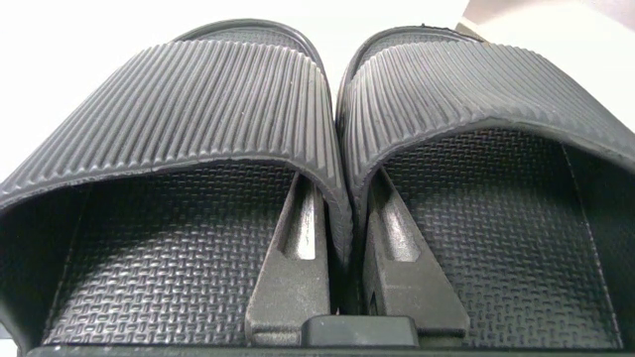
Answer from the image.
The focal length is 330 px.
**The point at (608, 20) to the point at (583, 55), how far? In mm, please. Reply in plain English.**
The real-world distance between the point at (608, 20) and the point at (583, 55) is approximately 36 mm.

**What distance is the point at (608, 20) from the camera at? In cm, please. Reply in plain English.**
Looking through the camera, the point at (608, 20) is about 29.5 cm away.

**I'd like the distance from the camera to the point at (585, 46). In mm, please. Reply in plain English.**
The point at (585, 46) sits 320 mm from the camera.

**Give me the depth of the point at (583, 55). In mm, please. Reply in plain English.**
Along the camera's viewing axis, the point at (583, 55) is 325 mm out.

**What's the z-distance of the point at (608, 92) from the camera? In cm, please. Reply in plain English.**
The estimated depth of the point at (608, 92) from the camera is 32.7 cm.

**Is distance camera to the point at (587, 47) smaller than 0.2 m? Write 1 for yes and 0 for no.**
0

